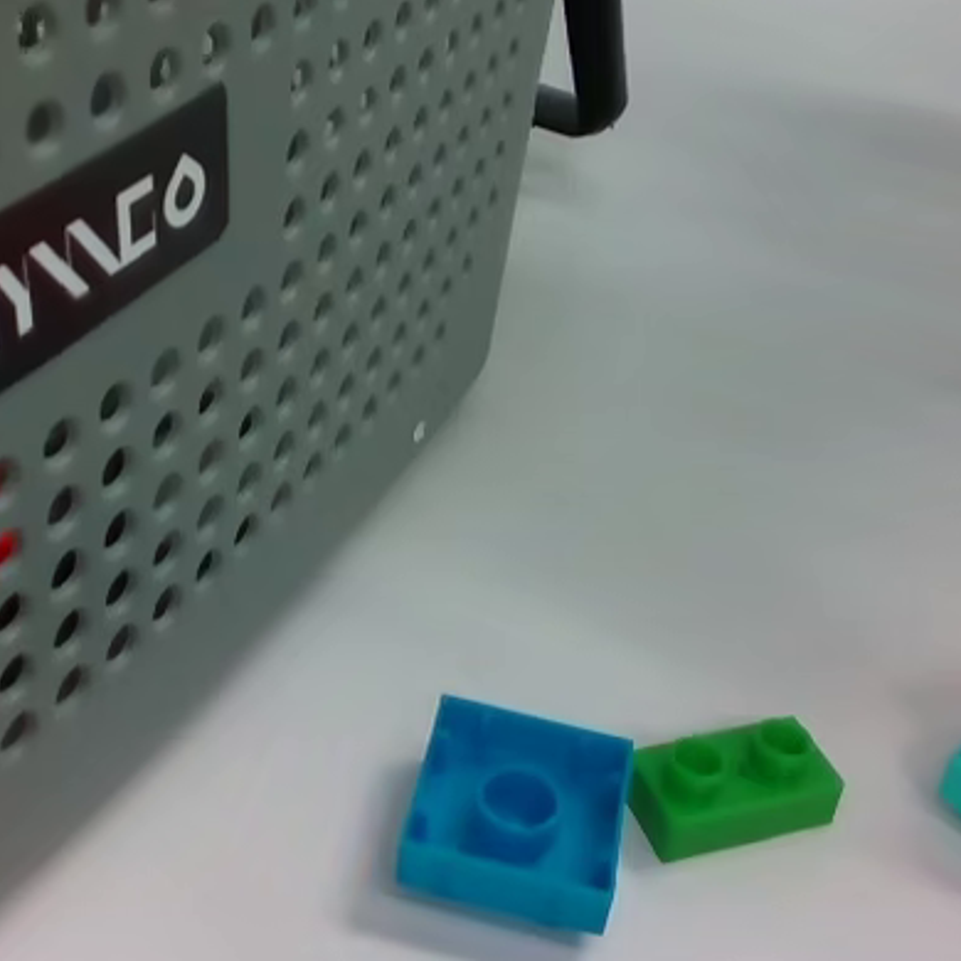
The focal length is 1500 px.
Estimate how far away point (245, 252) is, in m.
0.204
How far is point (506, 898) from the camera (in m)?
0.219
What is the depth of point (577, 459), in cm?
32.3
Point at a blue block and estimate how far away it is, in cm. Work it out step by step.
Pixel: (516, 811)
Edges: (417, 791), (620, 842)
Span in the image = sqrt((620 - 417)**2 + (842 - 791)**2) = 209 px
Real span ~ 3.1 cm
Depth = focal length * real span / span in the image = 1500 * 3.1 / 209 = 22.2 cm
